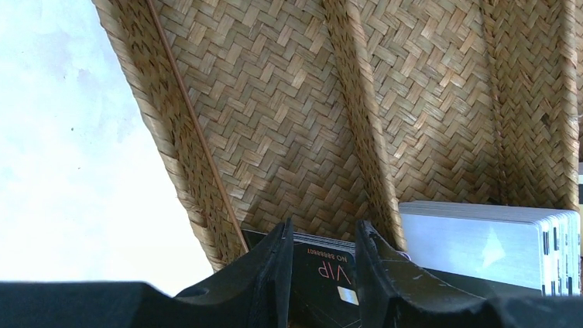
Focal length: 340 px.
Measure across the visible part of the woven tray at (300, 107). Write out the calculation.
Physical span ≈ 17.6 cm
Opposite edges: (152, 134), (577, 134)
Span in pixels = 577 - 152 = 425 px
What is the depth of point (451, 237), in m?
0.180
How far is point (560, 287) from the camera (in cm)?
16.5
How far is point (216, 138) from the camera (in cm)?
18.6
